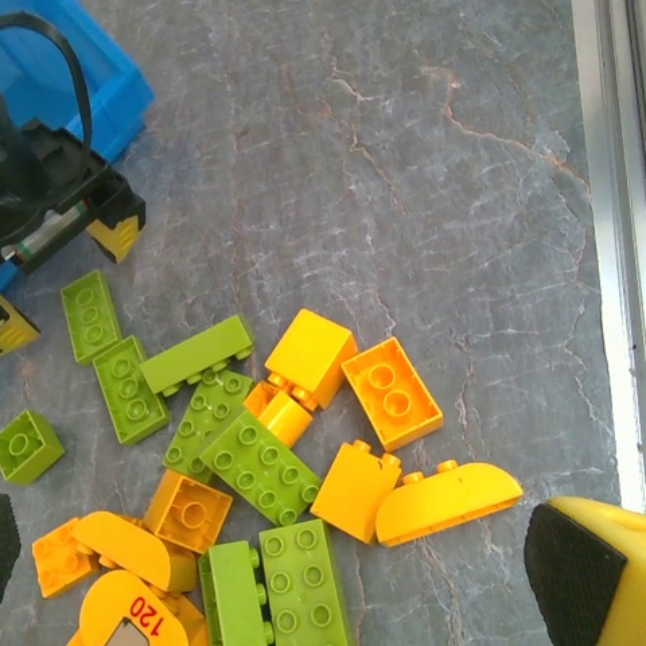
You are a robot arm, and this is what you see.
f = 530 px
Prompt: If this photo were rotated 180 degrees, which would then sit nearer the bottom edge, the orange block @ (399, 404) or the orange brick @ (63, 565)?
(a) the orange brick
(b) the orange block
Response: b

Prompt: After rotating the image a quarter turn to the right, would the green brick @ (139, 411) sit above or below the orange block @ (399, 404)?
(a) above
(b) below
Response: a

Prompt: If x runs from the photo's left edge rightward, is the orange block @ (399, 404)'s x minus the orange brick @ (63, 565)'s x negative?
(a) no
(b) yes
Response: a

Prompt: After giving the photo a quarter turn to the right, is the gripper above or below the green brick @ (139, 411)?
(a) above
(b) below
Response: b

